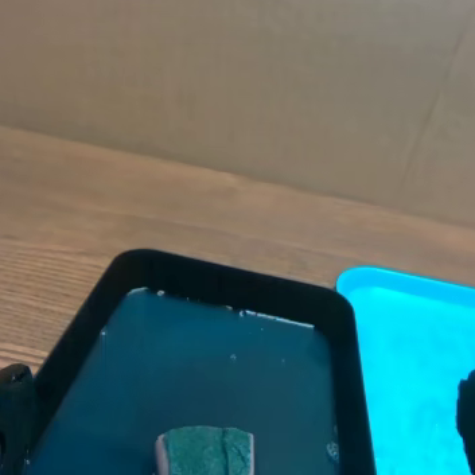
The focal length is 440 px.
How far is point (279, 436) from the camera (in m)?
0.268
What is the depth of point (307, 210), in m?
0.564
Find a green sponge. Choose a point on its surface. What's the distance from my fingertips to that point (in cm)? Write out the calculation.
Where the fingertips would meet: pixel (246, 388), depth ~ 9.5 cm
Green sponge: pixel (205, 452), depth ~ 22.3 cm
Forward = object depth - fingertip depth = 22.3 - 9.5 = 12.8 cm
Right of the fingertips ~ -2.2 cm
Down from the fingertips ~ 7.9 cm
Distance = sqrt(forward**2 + right**2 + down**2) = sqrt(12.8**2 + (-2.2)**2 + 7.9**2) = 15.2 cm
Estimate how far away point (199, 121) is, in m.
0.593
